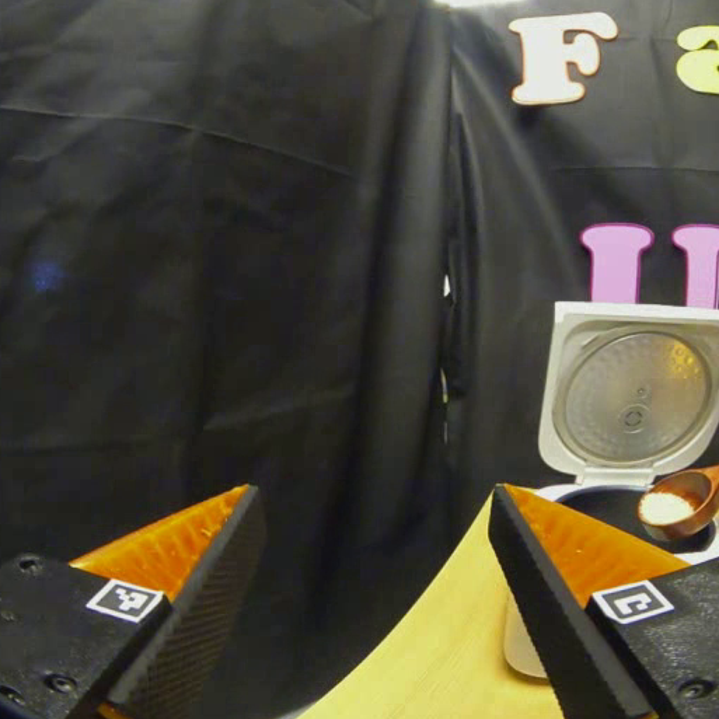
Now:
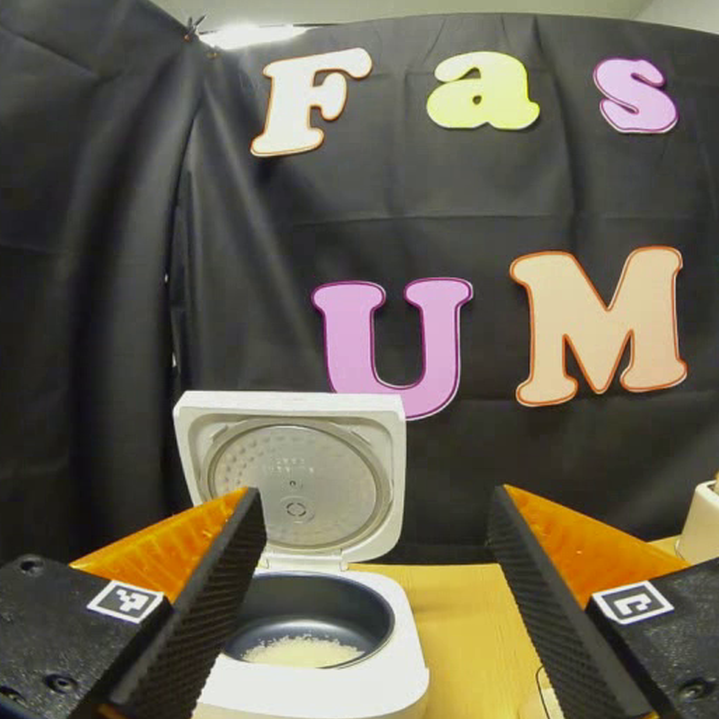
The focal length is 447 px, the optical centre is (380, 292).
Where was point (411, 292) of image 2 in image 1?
[678, 236]
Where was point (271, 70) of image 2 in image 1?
[516, 26]
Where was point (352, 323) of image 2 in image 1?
[620, 262]
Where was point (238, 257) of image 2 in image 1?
[514, 196]
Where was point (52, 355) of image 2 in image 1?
[353, 278]
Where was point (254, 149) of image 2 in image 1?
[515, 97]
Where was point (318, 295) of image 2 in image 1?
[587, 234]
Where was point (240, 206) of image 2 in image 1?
[506, 149]
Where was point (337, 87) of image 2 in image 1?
[588, 46]
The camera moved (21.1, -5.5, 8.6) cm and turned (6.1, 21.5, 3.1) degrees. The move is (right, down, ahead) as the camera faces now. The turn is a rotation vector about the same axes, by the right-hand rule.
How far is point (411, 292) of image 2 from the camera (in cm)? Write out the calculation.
Same point in image 1: (678, 236)
Lens distortion: too large to triangulate
Depth ≈ 78.9 cm
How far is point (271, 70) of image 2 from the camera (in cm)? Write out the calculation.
Same point in image 1: (516, 26)
Lens distortion: too large to triangulate
Depth ≈ 95.9 cm
